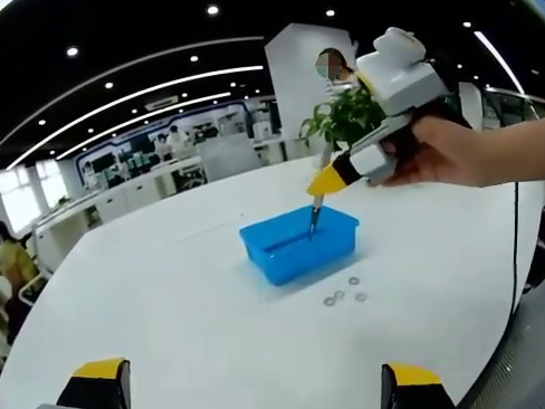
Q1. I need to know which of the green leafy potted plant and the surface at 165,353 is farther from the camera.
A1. The green leafy potted plant.

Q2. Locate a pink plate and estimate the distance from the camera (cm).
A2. Pink plate not found.

